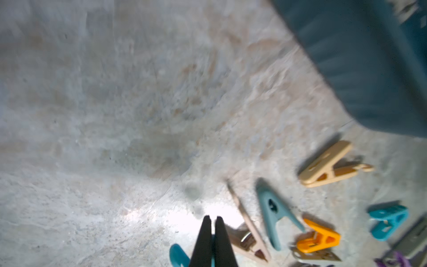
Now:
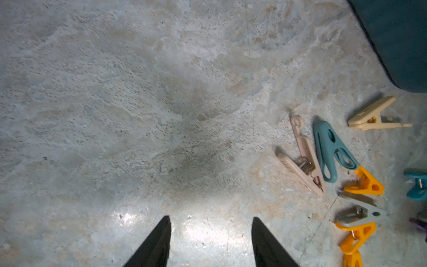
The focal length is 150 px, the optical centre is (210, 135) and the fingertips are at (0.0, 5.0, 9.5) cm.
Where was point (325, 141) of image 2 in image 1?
[267, 212]
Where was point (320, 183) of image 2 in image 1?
[263, 255]
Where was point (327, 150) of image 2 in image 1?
[269, 220]
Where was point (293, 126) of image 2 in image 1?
[233, 196]
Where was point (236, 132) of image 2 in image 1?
[167, 217]
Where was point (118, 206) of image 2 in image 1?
out of view
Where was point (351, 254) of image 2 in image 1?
out of view
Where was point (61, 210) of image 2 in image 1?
out of view
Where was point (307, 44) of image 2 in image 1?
[242, 99]
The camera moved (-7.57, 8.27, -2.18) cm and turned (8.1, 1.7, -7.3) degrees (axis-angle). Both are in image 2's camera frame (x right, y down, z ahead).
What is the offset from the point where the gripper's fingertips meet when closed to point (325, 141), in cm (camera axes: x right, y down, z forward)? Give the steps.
Same point in image 1: (267, 212)
Lens distortion: small
With the camera's turn undone = (267, 212) rotated by (-8.1, -1.7, 7.3) degrees = (255, 247)
Parallax in y = 247 - 141 = 106 px
Pixels from centre = 247 - 135 = 112 px
Depth = (focal length · move down - pixels from centre · move ahead) / parallax = (150 · 8.27 - 112 · (-2.18)) / 106 = (1240.5 - (-244.16)) / 106 = 1484.66 / 106 = 14.0 cm
Right of the camera = (x - centre x) · depth / focal length = (325 - 210) · 14.0 / 150 = 10.7 cm
Down from the camera = (y - centre y) · depth / focal length = (141 - 135) · 14.0 / 150 = 0.6 cm
From the fingertips = (right, down, depth) - fingertips = (10.7, 0.6, 14.0) - (0.0, 5.0, 9.5) = (10.7, -4.4, 4.5) cm
If I closed now, would that point be between the fingertips? no
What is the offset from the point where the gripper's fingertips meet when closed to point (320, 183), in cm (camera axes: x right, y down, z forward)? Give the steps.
Same point in image 1: (263, 255)
Lens distortion: small
With the camera's turn undone = (263, 255) rotated by (-8.1, -1.7, 7.3) degrees = (246, 300)
Parallax in y = 300 - 183 = 117 px
Pixels from centre = 300 - 135 = 165 px
Depth = (focal length · move down - pixels from centre · move ahead) / parallax = (150 · 8.27 - 165 · (-2.18)) / 117 = (1240.5 - (-359.7)) / 117 = 1600.2 / 117 = 13.7 cm
Right of the camera ≈ 10.0 cm
Down from the camera ≈ 4.1 cm
From the fingertips = (right, down, depth) - fingertips = (10.0, 4.1, 13.7) - (0.0, 5.0, 9.5) = (10.0, -0.9, 4.2) cm
If I closed now, would that point be between the fingertips? no
